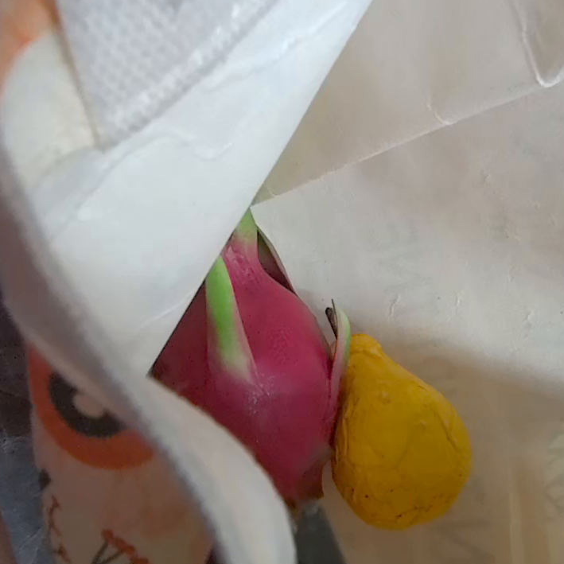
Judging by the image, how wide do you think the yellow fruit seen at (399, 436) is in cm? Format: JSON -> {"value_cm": 6.1}
